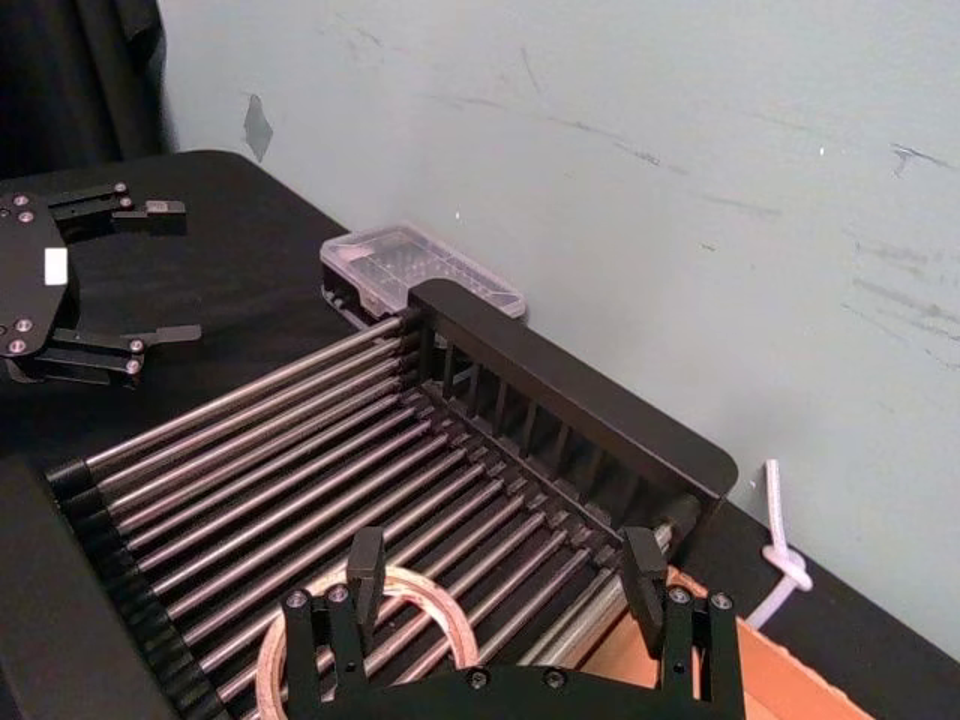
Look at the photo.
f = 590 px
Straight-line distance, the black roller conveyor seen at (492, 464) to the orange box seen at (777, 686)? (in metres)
0.182

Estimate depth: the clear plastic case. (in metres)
0.462

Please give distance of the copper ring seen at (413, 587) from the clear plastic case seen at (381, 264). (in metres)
0.263

